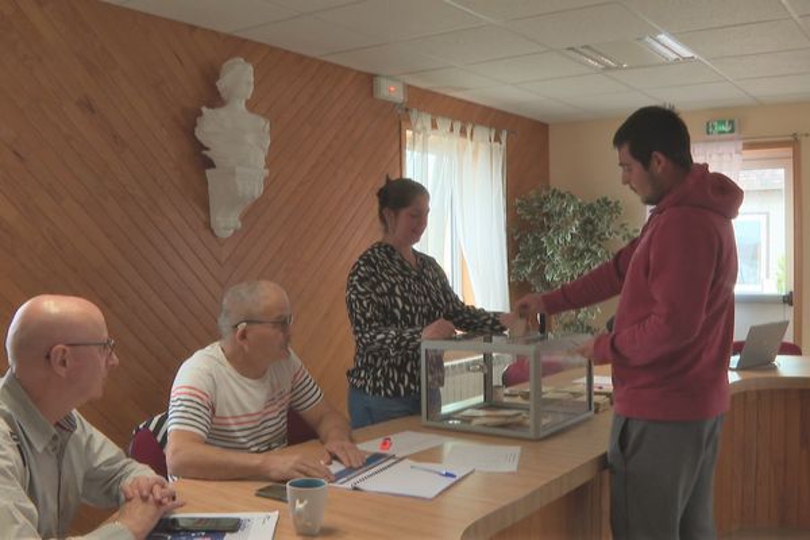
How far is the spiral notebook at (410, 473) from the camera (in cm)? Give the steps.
Edges: (331, 465), (460, 480)
Actual size across the view ≈ 30.0 cm
Size in pixels = √((460 - 331)² + (480 - 465)²) = 130 px
Focal length ≈ 800 px
Distance from the camera = focal length × actual size / size in pixels = 800 × 30.0 / 130 = 184.6 cm
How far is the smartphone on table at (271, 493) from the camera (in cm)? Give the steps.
Edges: (255, 491), (287, 496)
Actual size across the view ≈ 6.9 cm
Size in pixels = √((287 - 255)² + (496 - 491)²) = 32 px
Distance from the camera = focal length × actual size / size in pixels = 800 × 6.9 / 32 = 172.5 cm
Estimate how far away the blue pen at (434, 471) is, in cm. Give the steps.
Edges: (411, 467), (456, 475)
Actual size across the view ≈ 10.8 cm
Size in pixels = √((456 - 411)² + (475 - 467)²) = 46 px
Distance from the camera = focal length × actual size / size in pixels = 800 × 10.8 / 46 = 187.8 cm
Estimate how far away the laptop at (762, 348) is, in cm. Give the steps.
Edges: (730, 368), (788, 321)
Actual size across the view ≈ 33.0 cm
Size in pixels = √((788 - 730)² + (368 - 321)²) = 75 px
Distance from the camera = focal length × actual size / size in pixels = 800 × 33.0 / 75 = 352.0 cm
